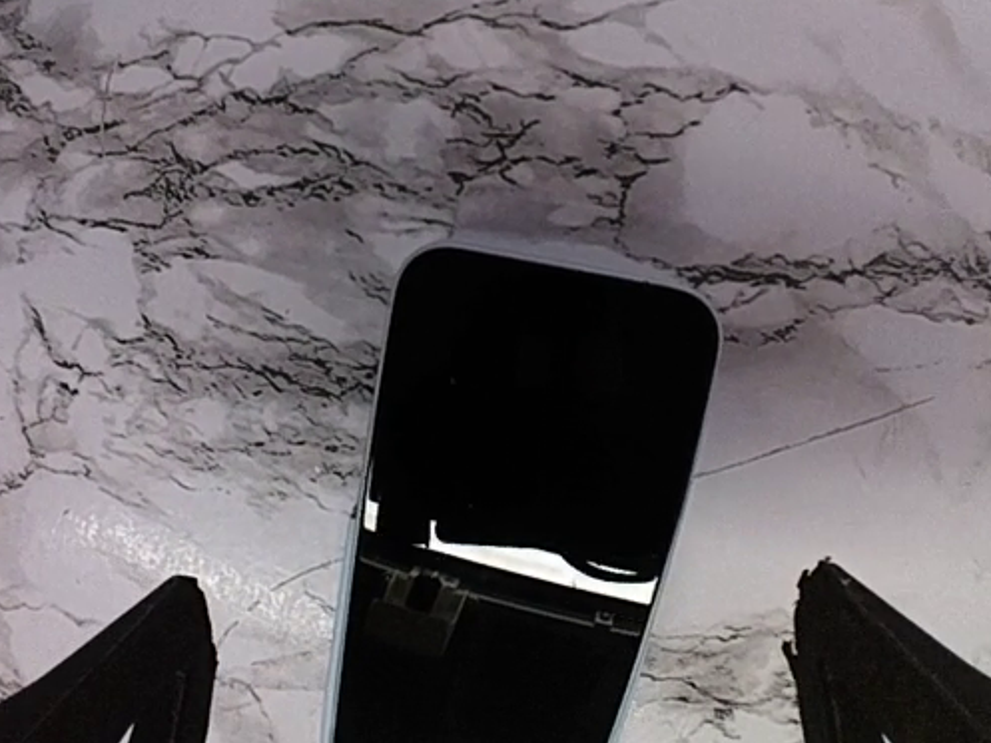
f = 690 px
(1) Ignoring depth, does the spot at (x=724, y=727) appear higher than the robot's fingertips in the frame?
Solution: No.
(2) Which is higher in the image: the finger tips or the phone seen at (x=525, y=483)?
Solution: The phone seen at (x=525, y=483).
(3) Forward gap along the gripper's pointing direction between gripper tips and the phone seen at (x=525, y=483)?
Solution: 4.7 centimeters.
